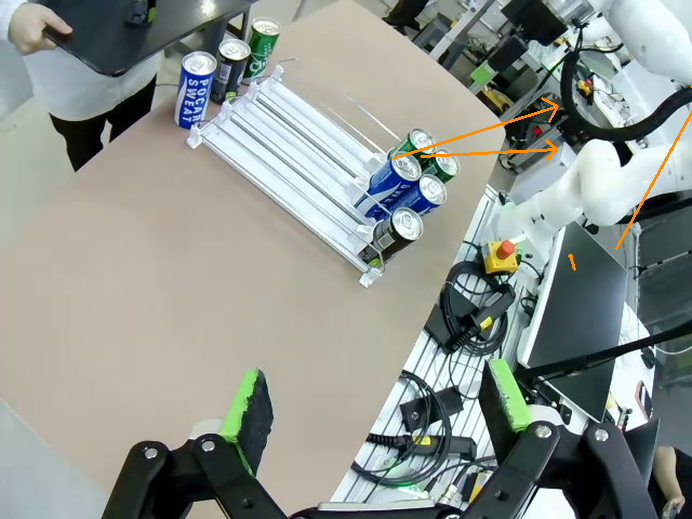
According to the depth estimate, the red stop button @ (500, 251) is 0.91 m from the camera.
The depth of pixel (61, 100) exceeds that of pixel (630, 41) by 0.28 m.
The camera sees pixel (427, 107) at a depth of 0.87 m.
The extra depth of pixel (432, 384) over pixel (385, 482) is 0.15 m.
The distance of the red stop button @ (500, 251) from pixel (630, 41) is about 0.61 m.
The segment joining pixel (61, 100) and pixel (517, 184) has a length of 2.50 m.
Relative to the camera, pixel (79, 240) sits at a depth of 0.46 m.
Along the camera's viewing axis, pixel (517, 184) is 2.40 m out.
